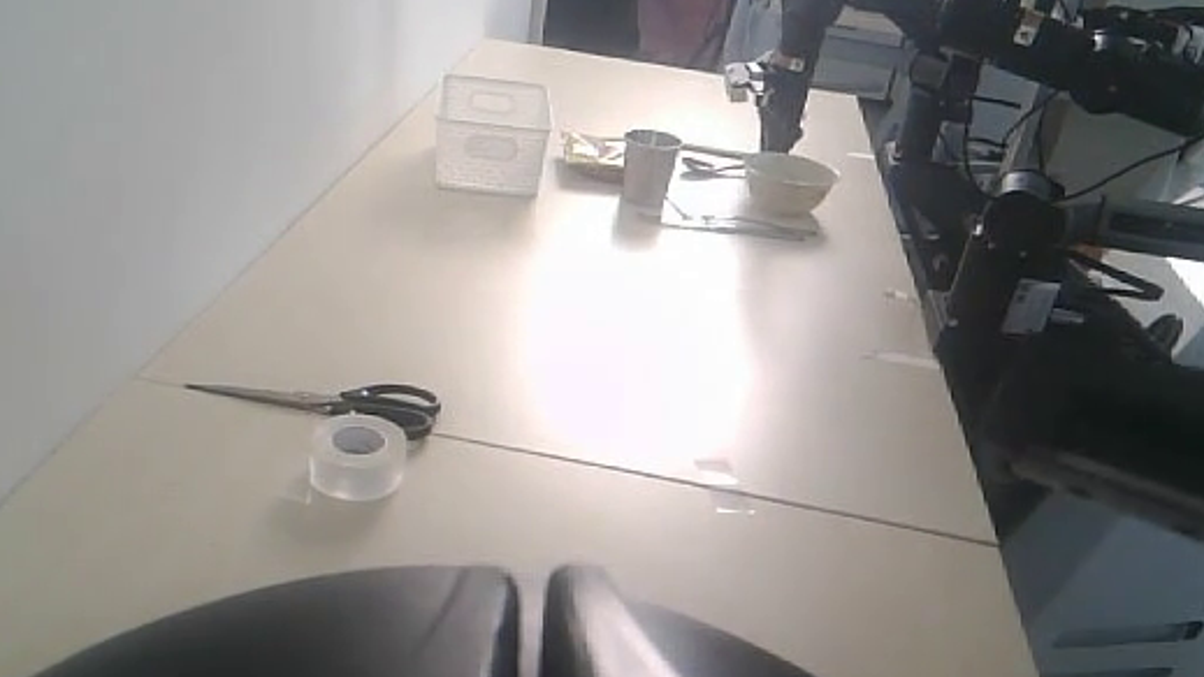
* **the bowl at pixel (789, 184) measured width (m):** 0.11
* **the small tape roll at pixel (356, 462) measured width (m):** 0.06
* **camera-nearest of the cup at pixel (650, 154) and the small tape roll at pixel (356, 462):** small tape roll
